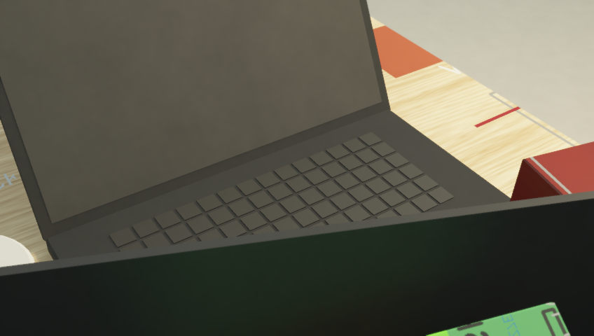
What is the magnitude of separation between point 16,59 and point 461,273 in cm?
37.9

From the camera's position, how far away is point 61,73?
1.762 feet

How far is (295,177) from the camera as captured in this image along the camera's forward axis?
0.61 meters

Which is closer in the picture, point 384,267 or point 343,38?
point 384,267

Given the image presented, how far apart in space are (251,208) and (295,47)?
161 mm

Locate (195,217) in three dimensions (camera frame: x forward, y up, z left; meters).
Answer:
(0.567, -0.040, 0.081)

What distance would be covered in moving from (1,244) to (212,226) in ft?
0.69

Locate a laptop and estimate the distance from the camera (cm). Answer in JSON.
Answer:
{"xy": [209, 122], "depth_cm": 60.3}

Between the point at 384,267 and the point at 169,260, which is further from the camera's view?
the point at 384,267

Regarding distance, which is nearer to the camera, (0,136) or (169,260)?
(169,260)

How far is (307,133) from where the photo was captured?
655 mm

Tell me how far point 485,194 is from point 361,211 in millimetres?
112

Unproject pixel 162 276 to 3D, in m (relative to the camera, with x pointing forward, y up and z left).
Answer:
(0.253, -0.039, 0.048)

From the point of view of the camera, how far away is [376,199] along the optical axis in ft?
1.94

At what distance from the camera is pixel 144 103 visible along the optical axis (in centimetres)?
57.2

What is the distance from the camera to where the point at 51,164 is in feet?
1.77

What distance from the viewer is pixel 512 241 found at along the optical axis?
28.5 centimetres

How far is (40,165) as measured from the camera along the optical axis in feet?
1.75
